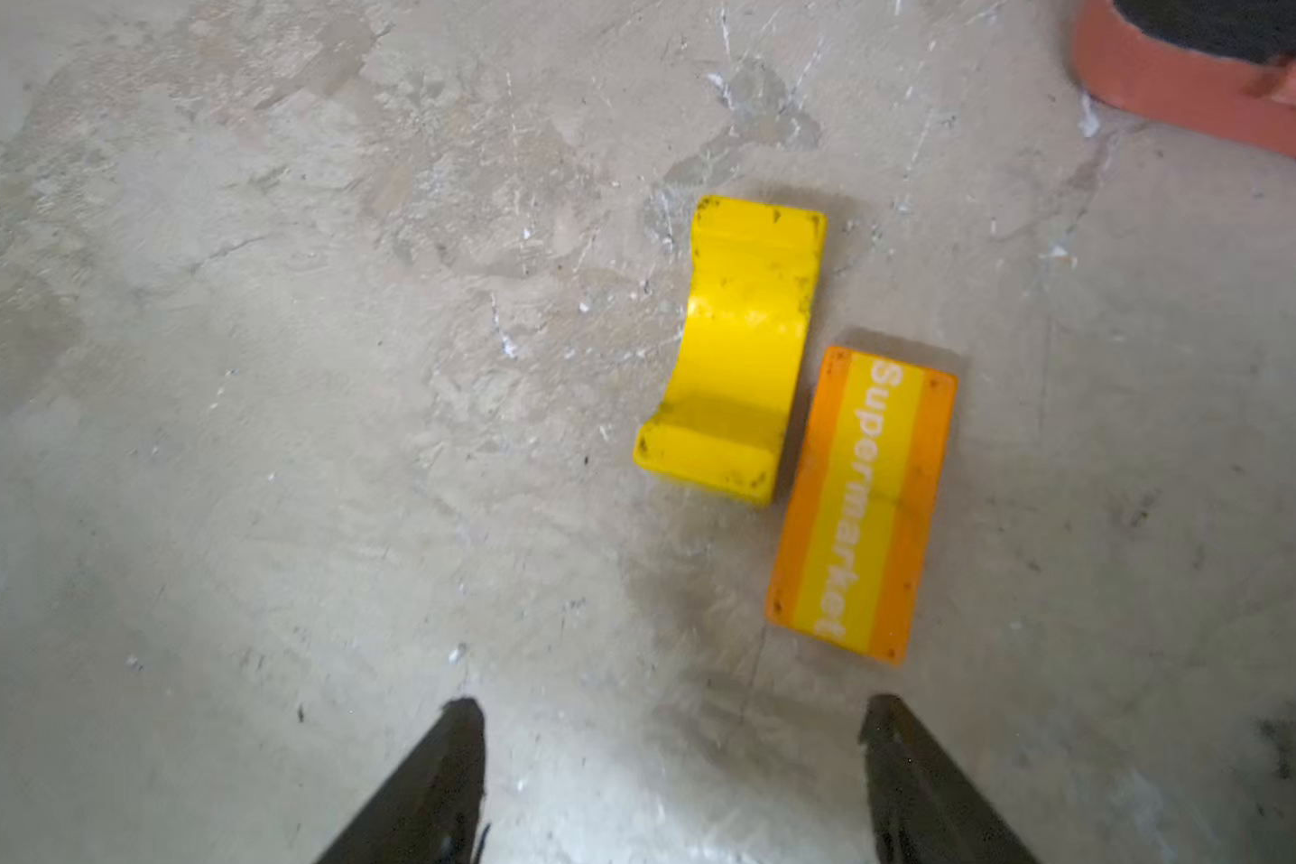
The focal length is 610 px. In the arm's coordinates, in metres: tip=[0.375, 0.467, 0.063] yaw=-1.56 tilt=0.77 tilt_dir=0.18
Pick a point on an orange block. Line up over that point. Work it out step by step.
Orange block: at (849, 564)
Going straight down, the gripper lands at: (698, 686)
Offset right in the picture ≈ 0.033 m
Offset up in the picture ≈ 0.024 m
Picture right, in the arm's axes = (cos(yaw), sin(yaw)) = (cos(-1.56), sin(-1.56)) = (0.011, -1.000)
Picture up, in the arm's axes = (-sin(yaw), cos(yaw)) = (1.000, 0.011)
Move = offset right · picture right + offset up · picture up = 0.033 · (0.011, -1.000) + 0.024 · (1.000, 0.011) = (0.024, -0.033) m
Target = tip + move = (0.375, 0.467) + (0.024, -0.033) = (0.399, 0.434) m
Distance to move = √(0.024² + (-0.033)²) = 0.041 m
Lined up before moving (within 0.02 m)? 0.041 ≥ 0.02, so no
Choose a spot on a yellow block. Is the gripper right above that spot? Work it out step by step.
Yellow block: at (711, 441)
Going straight down, the gripper lands at: (698, 686)
Offset right in the picture ≈ 0.007 m
Offset up in the picture ≈ 0.046 m
Picture right, in the arm's axes = (cos(yaw), sin(yaw)) = (cos(-1.56), sin(-1.56)) = (0.011, -1.000)
Picture up, in the arm's axes = (-sin(yaw), cos(yaw)) = (1.000, 0.011)
Move = offset right · picture right + offset up · picture up = 0.007 · (0.011, -1.000) + 0.046 · (1.000, 0.011) = (0.046, -0.006) m
Target = tip + move = (0.375, 0.467) + (0.046, -0.006) = (0.421, 0.461) m
Distance to move = √(0.046² + (-0.006)²) = 0.046 m
Lined up (within 0.02 m)? 0.046 ≥ 0.02, so no
